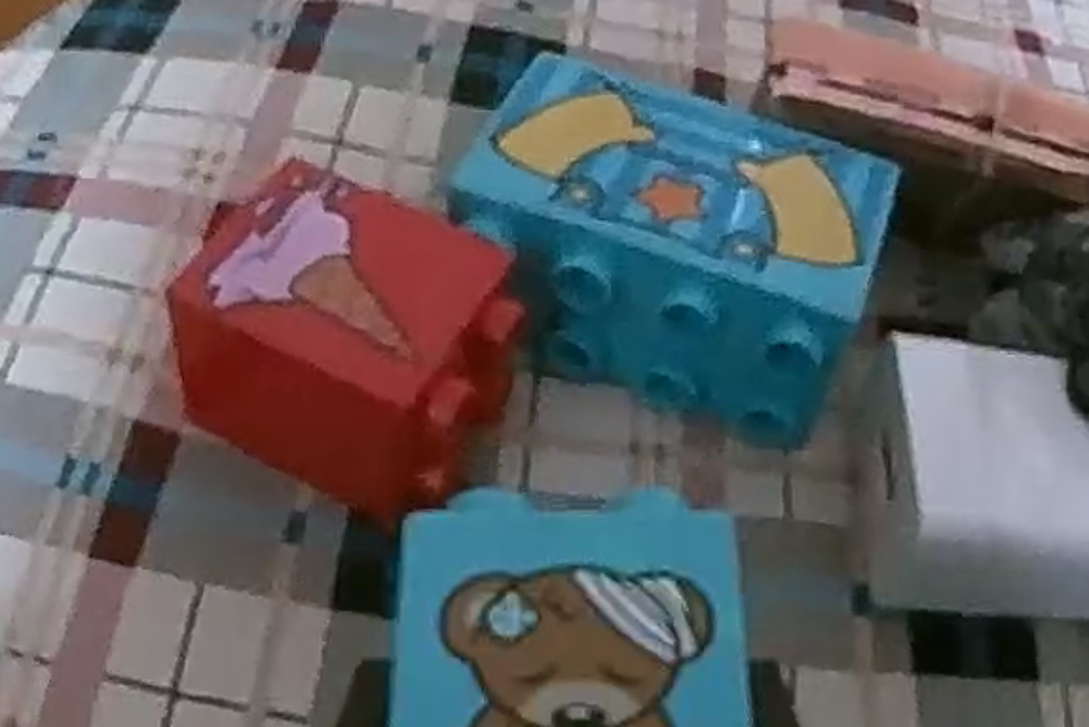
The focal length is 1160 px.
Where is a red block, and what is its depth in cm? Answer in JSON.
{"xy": [350, 336], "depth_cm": 14.7}
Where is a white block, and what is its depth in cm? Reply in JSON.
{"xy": [993, 500], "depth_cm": 15.1}
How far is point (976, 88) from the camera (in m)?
0.178
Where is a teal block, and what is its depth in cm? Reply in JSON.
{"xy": [572, 722], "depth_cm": 9.4}
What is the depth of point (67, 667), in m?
0.140
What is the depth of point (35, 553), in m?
0.149
